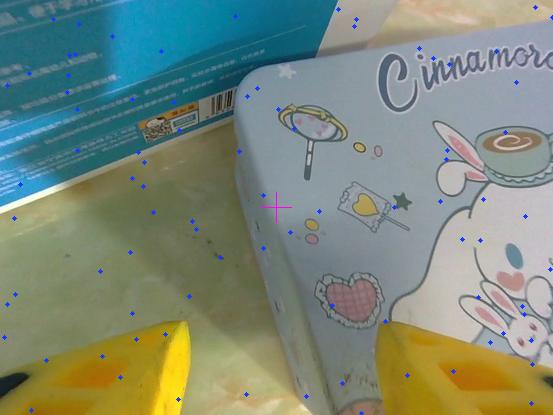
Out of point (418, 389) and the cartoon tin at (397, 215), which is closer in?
point (418, 389)

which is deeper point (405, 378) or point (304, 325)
point (304, 325)

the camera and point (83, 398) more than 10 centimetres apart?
no

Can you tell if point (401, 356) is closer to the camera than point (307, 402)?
yes

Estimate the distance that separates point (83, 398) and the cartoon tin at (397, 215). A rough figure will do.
9 centimetres

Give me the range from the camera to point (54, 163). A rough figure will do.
14 centimetres

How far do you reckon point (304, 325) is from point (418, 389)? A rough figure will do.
4 centimetres

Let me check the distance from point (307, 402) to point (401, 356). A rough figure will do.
9 centimetres

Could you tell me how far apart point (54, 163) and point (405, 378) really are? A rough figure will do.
14 centimetres

